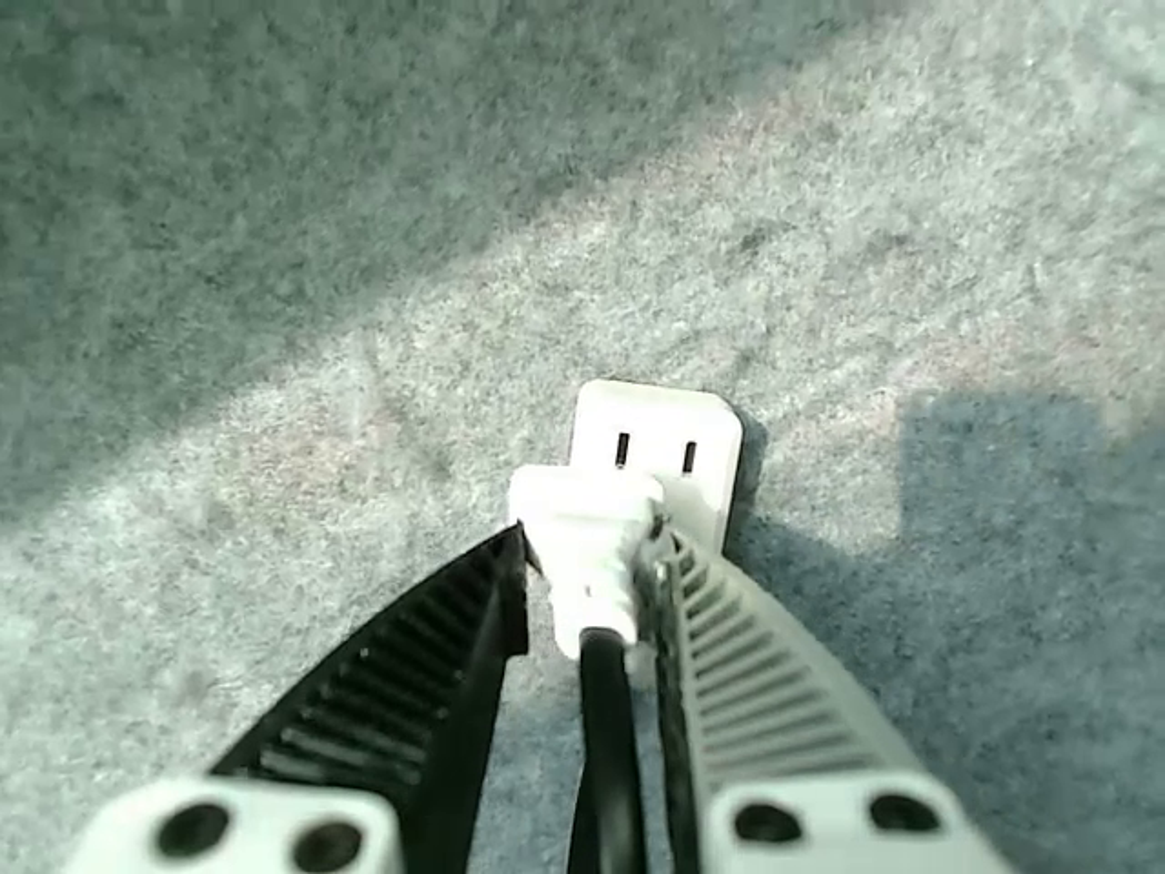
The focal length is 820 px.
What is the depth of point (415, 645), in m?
0.10
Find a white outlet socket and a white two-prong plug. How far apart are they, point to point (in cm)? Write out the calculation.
White outlet socket: pixel (665, 447), depth ≈ 16.0 cm
White two-prong plug: pixel (583, 528), depth ≈ 13.2 cm
Difference in the image plane ≈ 2.1 cm
Depth difference = 16.0 - 13.2 = 2.8 cm
Distance = √(difference in the image plane² + depth difference²) = √(2.1² + 2.8²) = 3.5 cm
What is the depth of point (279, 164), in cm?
15.4
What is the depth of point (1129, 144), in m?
0.15
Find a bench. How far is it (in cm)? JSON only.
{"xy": [275, 274], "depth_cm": 15.8}
